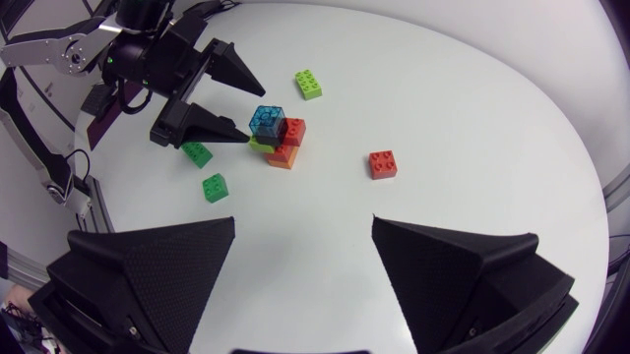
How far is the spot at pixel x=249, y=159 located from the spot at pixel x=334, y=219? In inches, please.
6.3 in.
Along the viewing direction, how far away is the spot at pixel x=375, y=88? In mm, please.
377 mm.
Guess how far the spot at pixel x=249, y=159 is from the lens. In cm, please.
34.1 cm.
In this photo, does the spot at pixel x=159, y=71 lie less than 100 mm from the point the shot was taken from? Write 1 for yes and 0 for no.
0
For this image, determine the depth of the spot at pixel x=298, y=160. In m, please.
0.325 m.
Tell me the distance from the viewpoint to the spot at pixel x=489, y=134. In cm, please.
29.1 cm.
